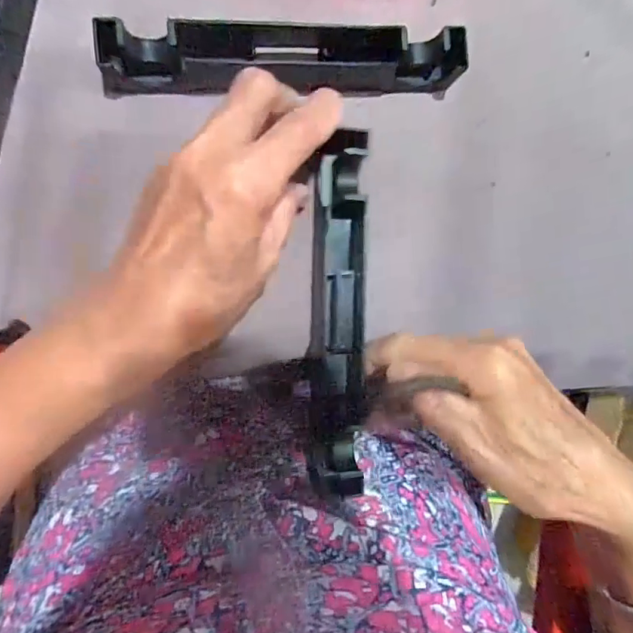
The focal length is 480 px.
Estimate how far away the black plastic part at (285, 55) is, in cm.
26.4
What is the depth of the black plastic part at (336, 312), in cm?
27.7
